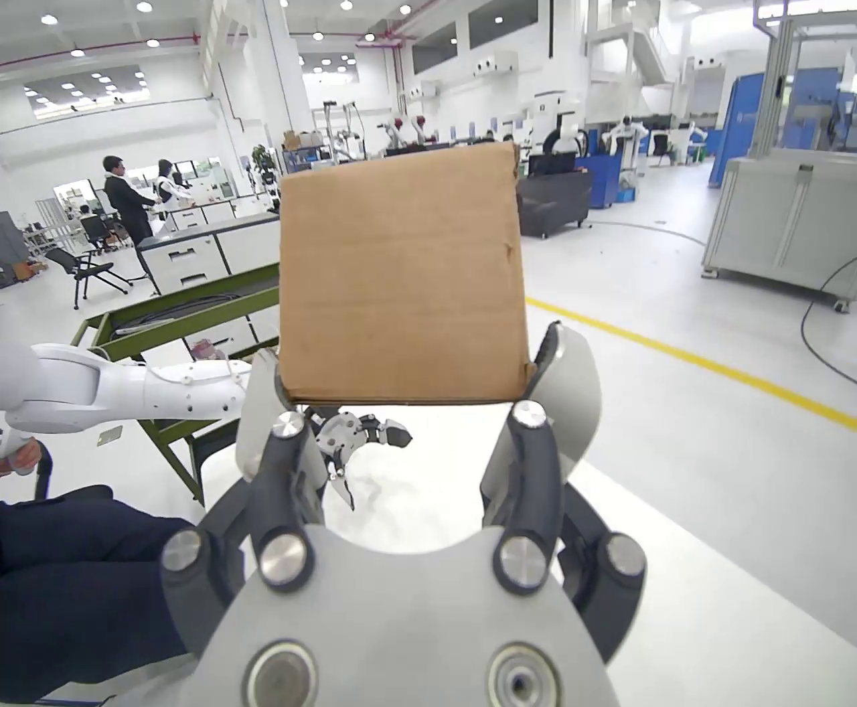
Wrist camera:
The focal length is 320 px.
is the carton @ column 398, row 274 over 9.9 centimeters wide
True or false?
false

